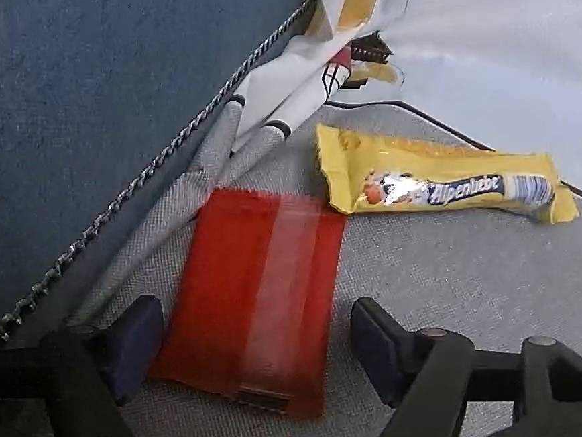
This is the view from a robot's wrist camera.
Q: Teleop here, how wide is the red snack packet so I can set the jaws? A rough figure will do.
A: 50 mm
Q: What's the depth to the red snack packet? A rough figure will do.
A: 150 mm
